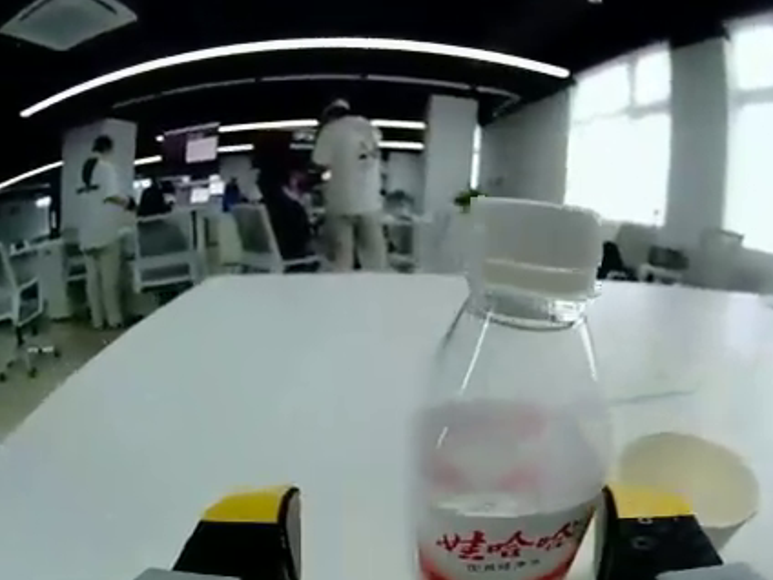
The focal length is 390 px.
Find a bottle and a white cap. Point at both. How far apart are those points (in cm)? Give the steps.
Bottle: at (513, 436), depth ≈ 8.0 cm
White cap: at (536, 248), depth ≈ 7.4 cm
Difference across the image ≈ 3.9 cm
Depth difference = 8.0 − 7.4 = 0.6 cm
Total distance = √(difference across the image² + depth difference²) = √(3.9² + 0.6²) = 3.9 cm
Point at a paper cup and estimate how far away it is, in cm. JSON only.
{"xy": [691, 467], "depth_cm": 14.9}
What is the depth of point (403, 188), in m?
5.68
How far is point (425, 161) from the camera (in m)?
5.38
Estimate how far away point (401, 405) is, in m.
0.34
